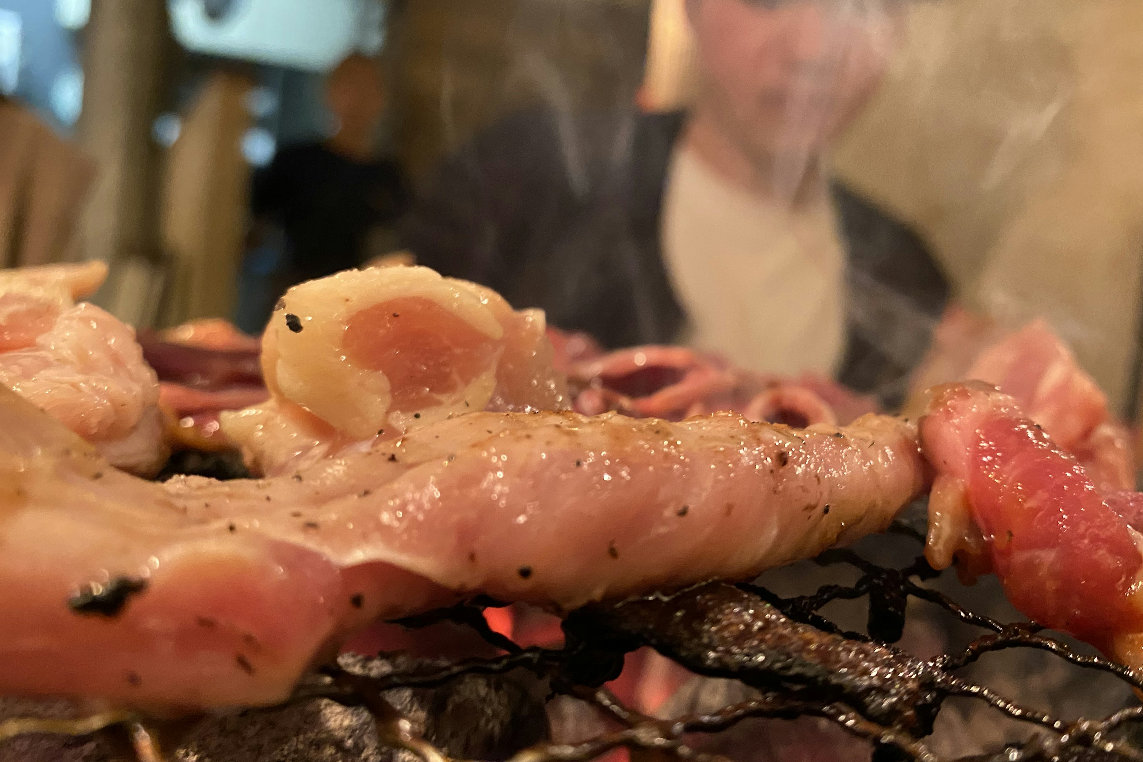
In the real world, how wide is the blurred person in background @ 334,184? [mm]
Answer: approx. 386mm
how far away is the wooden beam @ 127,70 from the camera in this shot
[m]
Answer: approx. 2.073m
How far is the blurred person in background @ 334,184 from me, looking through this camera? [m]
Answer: approx. 2.323m
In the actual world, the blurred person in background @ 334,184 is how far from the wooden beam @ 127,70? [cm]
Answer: approx. 53.1cm
